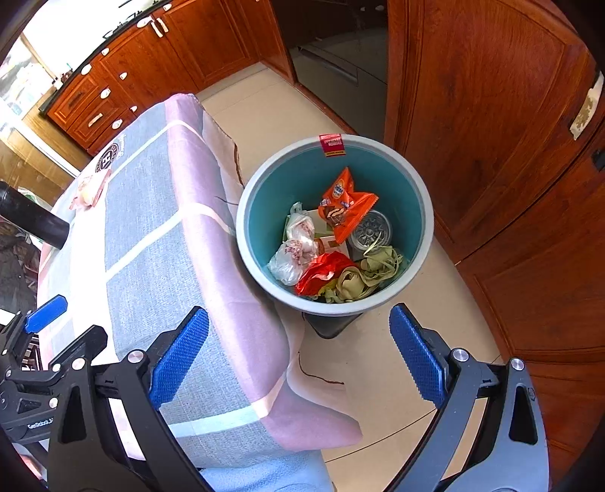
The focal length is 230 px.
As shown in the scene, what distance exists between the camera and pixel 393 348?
555 millimetres

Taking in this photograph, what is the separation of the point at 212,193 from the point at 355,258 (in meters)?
0.229

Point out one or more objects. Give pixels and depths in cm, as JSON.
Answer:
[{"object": "orange wrapper", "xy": [346, 206], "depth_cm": 31.4}, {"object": "bin", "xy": [424, 242], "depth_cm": 22.0}]

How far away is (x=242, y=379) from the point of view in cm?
16.2

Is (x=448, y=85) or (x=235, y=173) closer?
(x=448, y=85)

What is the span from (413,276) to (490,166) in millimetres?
260

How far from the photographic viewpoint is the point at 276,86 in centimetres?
106.4

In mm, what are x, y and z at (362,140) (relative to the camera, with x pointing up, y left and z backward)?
(138, -85, -283)

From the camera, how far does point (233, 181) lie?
43.4cm

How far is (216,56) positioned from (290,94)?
1.773ft

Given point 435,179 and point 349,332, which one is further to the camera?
point 349,332

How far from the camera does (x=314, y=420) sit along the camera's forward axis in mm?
185

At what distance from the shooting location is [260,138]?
0.921 m

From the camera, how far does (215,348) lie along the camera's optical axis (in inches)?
6.83

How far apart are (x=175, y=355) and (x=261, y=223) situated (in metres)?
0.261

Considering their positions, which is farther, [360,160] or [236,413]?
[360,160]

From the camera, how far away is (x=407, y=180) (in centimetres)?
26.2

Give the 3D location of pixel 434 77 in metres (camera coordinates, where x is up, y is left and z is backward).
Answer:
(0.276, -0.225, -0.262)
